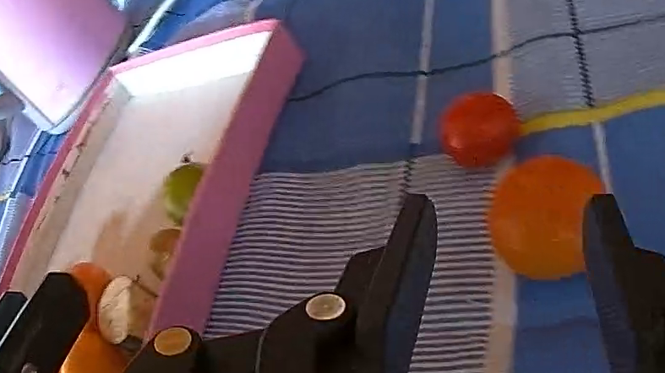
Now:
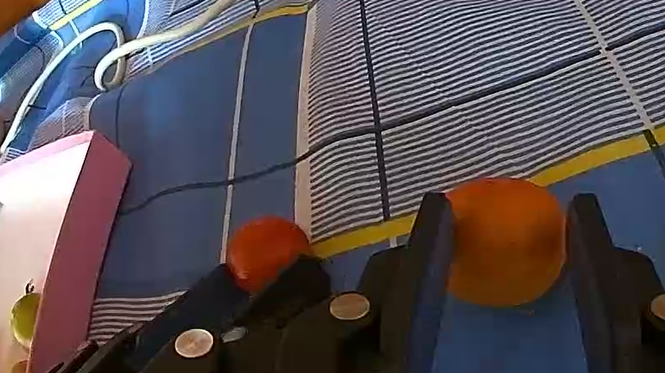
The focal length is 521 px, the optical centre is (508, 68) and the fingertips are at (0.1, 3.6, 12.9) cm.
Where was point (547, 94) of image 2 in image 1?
out of view
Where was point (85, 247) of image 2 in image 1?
[255, 125]
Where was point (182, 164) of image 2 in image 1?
[366, 58]
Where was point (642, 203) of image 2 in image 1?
out of view
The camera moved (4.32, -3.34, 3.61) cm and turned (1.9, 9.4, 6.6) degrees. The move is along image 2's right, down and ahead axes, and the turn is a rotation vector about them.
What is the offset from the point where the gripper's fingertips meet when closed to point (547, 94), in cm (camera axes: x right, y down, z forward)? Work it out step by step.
Match in image 1: out of view, so can't triangulate
Estimated depth ≈ 19.5 cm
Right of the camera = (x - centre x) · depth / focal length = (547 - 508) · 19.5 / 521 = 1.5 cm
Down from the camera = (y - centre y) · depth / focal length = (94 - 68) · 19.5 / 521 = 1.0 cm
Offset = (right, down, depth) - fingertips = (1.5, 1.0, 19.5) - (0.1, 3.6, 12.9) = (1.4, -2.6, 6.6) cm
If I closed now, would that point be between the fingertips? no
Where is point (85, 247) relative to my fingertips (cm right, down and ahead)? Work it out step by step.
Match in image 1: (255, 125)
Lens distortion: too large to triangulate
Estimated depth ≈ 17.7 cm
Right of the camera ≈ -20.3 cm
Down from the camera ≈ 8.6 cm
Offset = (right, down, depth) - fingertips = (-20.3, 8.6, 17.7) - (0.1, 3.6, 12.9) = (-20.4, 5.0, 4.8) cm
If I closed now, would that point be between the fingertips? no
